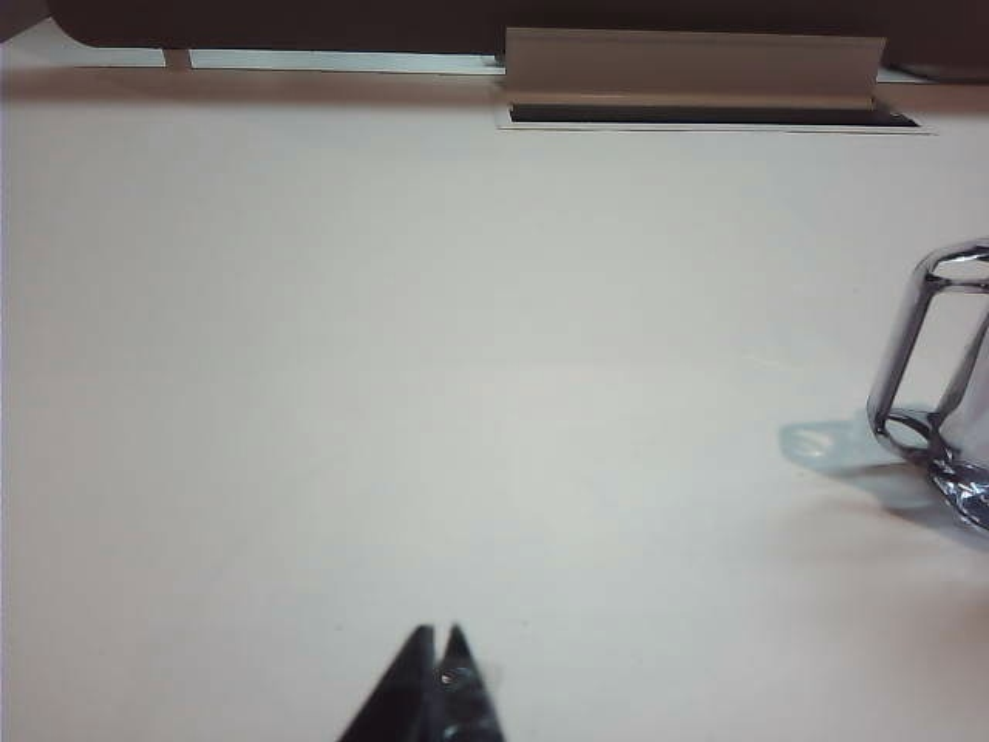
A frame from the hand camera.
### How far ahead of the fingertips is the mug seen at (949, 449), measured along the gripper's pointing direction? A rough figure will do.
159 mm.

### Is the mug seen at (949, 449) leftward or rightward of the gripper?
Right.

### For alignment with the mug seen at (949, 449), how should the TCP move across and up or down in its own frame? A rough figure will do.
177 mm right, 77 mm down.

